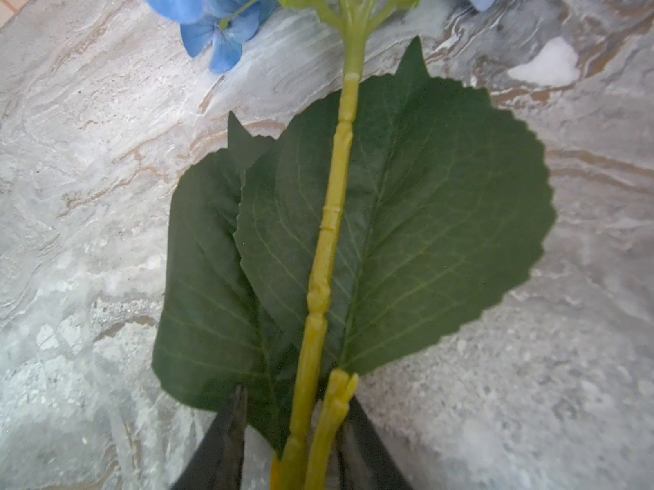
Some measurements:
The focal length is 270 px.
> What's the left-right separation from the fingertips to the large dark leaf near (428,184)?
A: right: 4.6 cm B: left: 4.6 cm
A
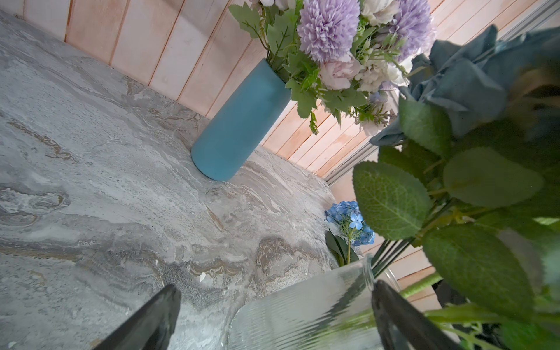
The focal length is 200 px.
> What's the left-right separation from the fingertips to the vase near (318,315)?
A: left: 4.4 cm B: right: 4.4 cm
B
